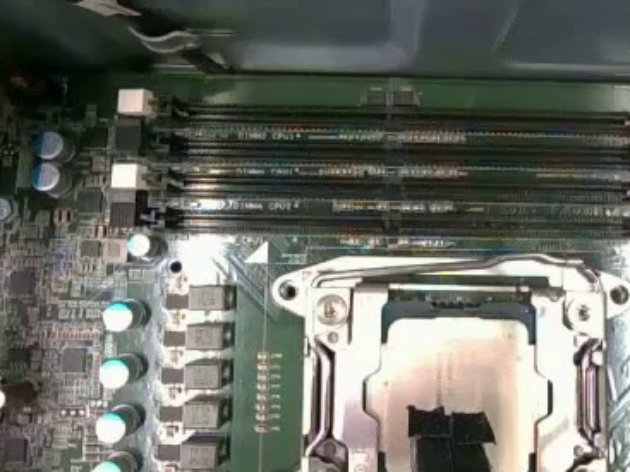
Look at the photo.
[INFO] the spot at pixel <150, 93> depth from viewpoint: 19cm
[INFO] farther-by the spot at pixel <43, 308> vs the spot at pixel <400, 4>: 5cm
[INFO] larger camera distance the spot at pixel <467, 21> or the spot at pixel <385, 71>: The spot at pixel <385, 71>
[INFO] lens-to-cpu seen at <452, 369> distance: 19cm
[INFO] straight-line distance the cpu seen at <452, 369> to the spot at pixel <150, 93>: 11cm
